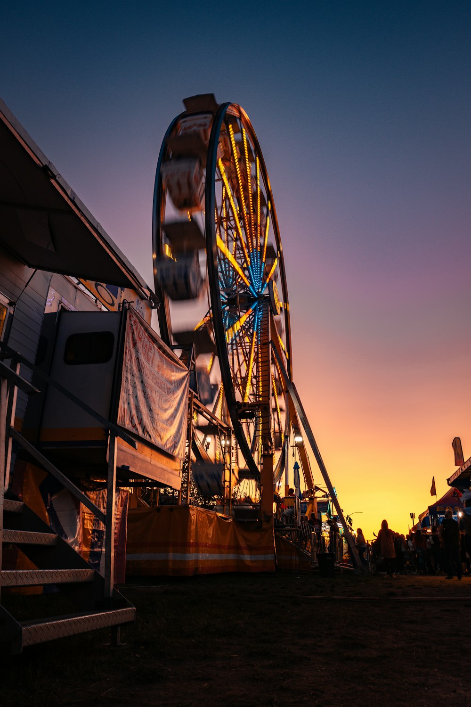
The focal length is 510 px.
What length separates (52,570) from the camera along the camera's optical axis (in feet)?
9.47

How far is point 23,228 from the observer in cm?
665

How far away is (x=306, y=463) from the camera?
2305 centimetres

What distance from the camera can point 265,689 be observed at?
2521 mm

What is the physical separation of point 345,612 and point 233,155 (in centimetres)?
1459

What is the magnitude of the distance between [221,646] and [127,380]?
474 centimetres

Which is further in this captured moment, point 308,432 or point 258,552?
point 308,432

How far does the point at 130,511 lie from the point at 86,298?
4.56 meters

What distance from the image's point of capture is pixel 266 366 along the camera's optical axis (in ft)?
56.9

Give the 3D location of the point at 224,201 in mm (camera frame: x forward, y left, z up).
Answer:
(16969, 365, 5008)

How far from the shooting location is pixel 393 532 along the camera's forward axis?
13758 millimetres

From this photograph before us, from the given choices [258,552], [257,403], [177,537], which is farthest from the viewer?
[257,403]

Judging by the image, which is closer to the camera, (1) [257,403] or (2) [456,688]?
(2) [456,688]

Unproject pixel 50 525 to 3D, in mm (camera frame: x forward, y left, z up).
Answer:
(7223, 2595, -2416)

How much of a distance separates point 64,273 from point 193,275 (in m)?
6.86

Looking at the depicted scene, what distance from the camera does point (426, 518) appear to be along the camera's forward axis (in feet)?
102

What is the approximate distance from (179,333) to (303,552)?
723 centimetres

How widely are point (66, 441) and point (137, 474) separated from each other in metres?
1.37

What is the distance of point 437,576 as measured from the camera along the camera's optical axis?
13.3 metres

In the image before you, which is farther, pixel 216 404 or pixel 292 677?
pixel 216 404

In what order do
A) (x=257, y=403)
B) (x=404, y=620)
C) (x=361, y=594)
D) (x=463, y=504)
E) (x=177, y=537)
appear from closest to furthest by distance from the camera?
(x=404, y=620) → (x=361, y=594) → (x=177, y=537) → (x=257, y=403) → (x=463, y=504)

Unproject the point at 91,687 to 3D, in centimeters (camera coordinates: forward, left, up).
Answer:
(244, 68, -158)

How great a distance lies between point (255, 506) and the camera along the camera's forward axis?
52.2 ft
